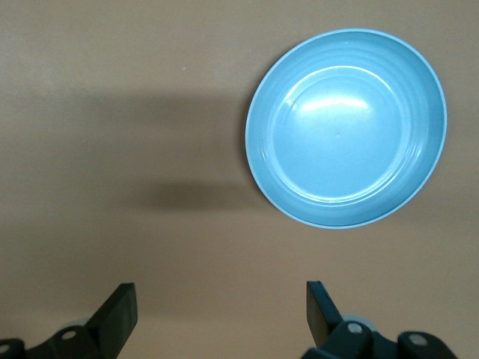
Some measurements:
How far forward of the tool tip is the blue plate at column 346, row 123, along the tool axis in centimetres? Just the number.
14.6
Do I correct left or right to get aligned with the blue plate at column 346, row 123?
right
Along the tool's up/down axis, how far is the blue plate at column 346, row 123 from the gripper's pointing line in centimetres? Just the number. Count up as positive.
10.3
